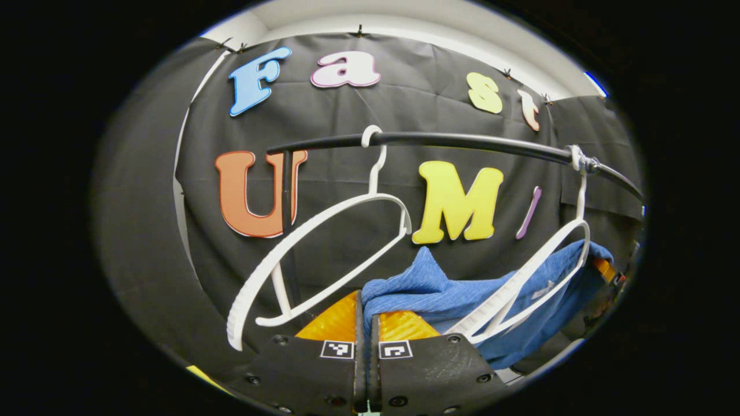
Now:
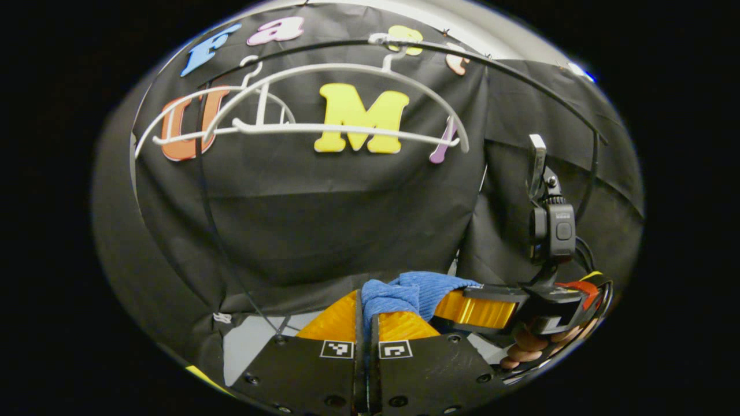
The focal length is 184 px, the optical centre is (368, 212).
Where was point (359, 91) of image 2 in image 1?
[458, 170]
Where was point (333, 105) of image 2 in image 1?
[433, 189]
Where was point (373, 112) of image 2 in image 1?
[471, 196]
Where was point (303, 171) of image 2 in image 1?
[399, 263]
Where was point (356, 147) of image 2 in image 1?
[453, 235]
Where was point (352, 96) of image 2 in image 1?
[452, 176]
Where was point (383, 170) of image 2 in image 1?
[475, 258]
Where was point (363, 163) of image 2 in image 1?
[458, 252]
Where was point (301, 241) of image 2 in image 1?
hidden
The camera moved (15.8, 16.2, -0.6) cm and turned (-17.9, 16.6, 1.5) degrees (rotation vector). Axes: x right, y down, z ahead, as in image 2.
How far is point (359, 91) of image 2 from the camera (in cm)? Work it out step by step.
Match in image 1: (458, 170)
Lens distortion: too large to triangulate
Depth ≈ 51.7 cm
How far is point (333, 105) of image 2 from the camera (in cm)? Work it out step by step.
Match in image 1: (433, 189)
Lens distortion: too large to triangulate
Depth ≈ 51.0 cm
